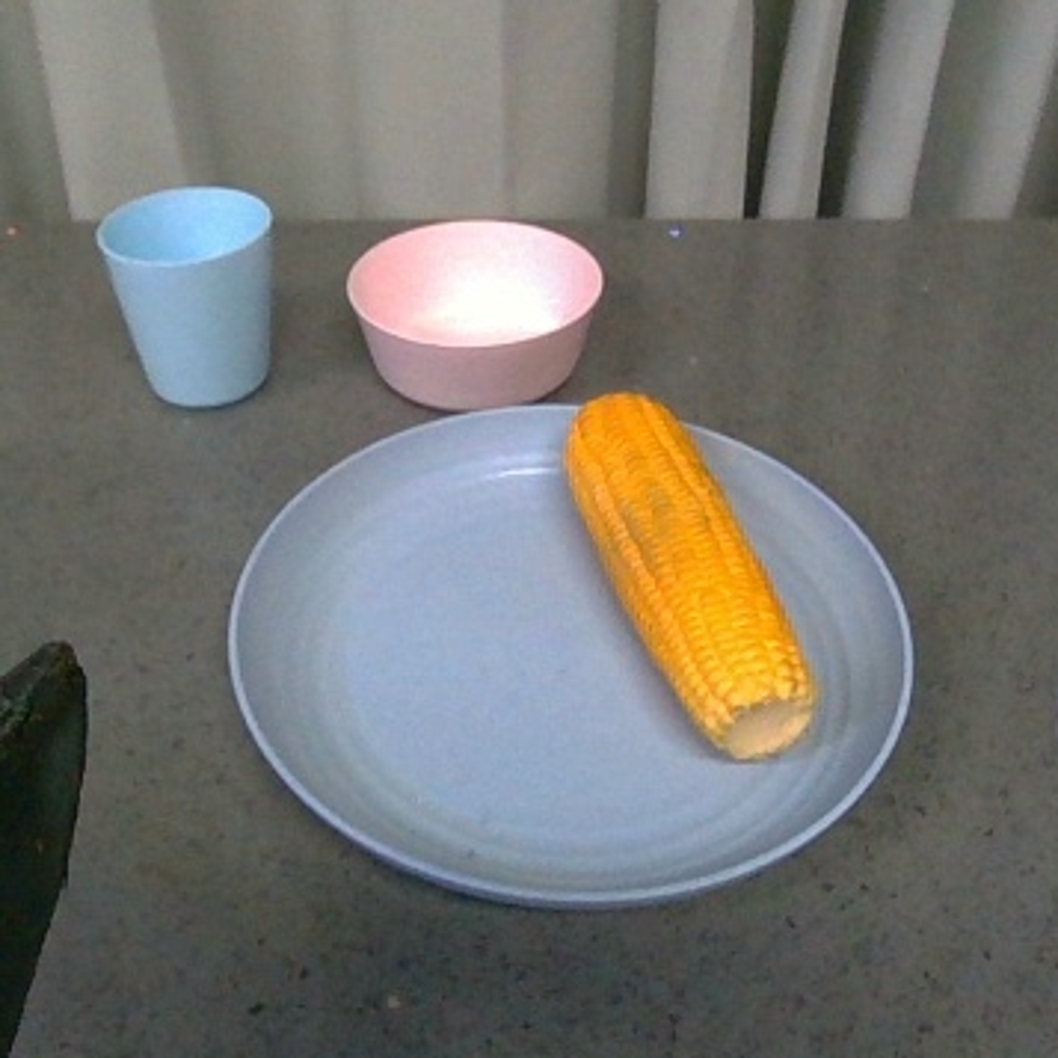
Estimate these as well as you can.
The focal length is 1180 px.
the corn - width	4.9 cm
